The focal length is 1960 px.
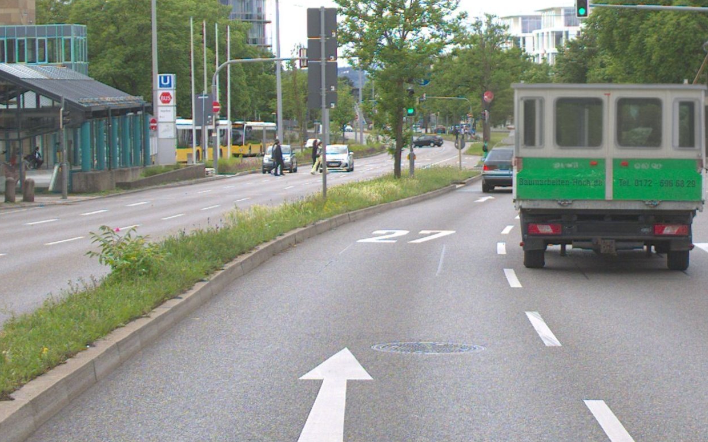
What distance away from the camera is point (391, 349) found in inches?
573

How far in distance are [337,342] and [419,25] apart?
41.8m

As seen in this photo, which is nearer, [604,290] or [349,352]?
[349,352]

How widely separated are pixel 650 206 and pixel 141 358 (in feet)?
31.7

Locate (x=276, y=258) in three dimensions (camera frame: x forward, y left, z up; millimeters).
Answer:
(23744, 939, -456)

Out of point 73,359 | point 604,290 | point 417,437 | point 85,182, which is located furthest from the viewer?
point 85,182

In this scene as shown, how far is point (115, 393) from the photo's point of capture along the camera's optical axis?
467 inches

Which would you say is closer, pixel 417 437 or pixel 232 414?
pixel 417 437

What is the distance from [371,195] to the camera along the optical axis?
41.8 metres

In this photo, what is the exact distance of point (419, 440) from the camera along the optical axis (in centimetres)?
1004

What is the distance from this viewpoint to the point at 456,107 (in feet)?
193

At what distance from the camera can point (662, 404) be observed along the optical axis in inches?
454

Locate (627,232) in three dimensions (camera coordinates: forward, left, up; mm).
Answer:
(22218, -3111, -129)

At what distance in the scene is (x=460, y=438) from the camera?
403 inches

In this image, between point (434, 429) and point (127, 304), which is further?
point (127, 304)

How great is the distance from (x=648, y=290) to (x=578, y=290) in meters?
0.74

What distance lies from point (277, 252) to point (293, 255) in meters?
1.58

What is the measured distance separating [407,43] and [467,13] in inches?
126

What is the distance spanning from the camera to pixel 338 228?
106 ft

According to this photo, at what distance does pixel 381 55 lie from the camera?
56.9 m

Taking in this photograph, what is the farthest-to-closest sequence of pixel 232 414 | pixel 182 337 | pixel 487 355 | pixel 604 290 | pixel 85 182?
1. pixel 85 182
2. pixel 604 290
3. pixel 182 337
4. pixel 487 355
5. pixel 232 414

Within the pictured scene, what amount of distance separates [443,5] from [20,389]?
158 feet

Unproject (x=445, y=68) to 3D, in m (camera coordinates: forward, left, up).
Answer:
(62.60, -2.94, 4.86)
